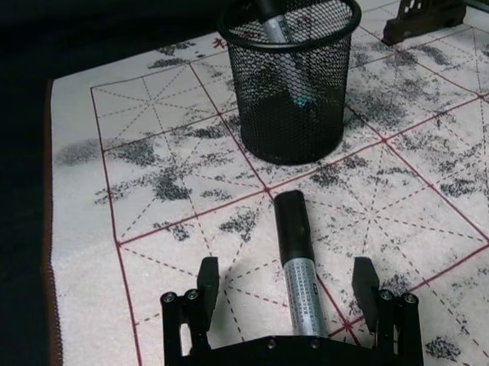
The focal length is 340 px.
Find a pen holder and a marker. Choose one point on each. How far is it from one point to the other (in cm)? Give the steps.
Pen holder: pixel (290, 84), depth ≈ 20.1 cm
Marker: pixel (290, 212), depth ≈ 19.7 cm
Gap in the image plane ≈ 7.6 cm
Depth gap = 20.1 - 19.7 = 0.4 cm
Straight-line distance = sqrt(gap in the image plane^2 + depth gap^2) = sqrt(7.6^2 + 0.4^2) = 7.6 cm
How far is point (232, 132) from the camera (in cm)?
27.9
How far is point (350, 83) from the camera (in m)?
0.314
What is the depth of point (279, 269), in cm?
19.3
